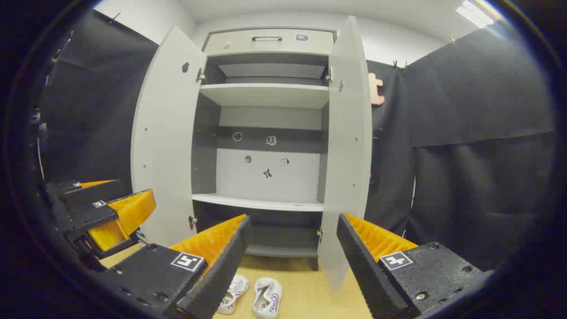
**distance from camera to the cabinet near (266,95)? Round it.**
66 cm.

**From where this photo was taken, how far away is point (329,235)? Round it.**
46 cm.

**At what distance from the camera does point (335,91) appear? Round it.**
49 cm.

**Length of the straight line joining point (247,94) and point (329,235)? Round it.**
65 cm.

**how far away is point (217,236) from the camera in this shot
Round it.**
11 cm.

**dist point (236,136) to the cabinet near (266,95)? Round it.**
30 cm.

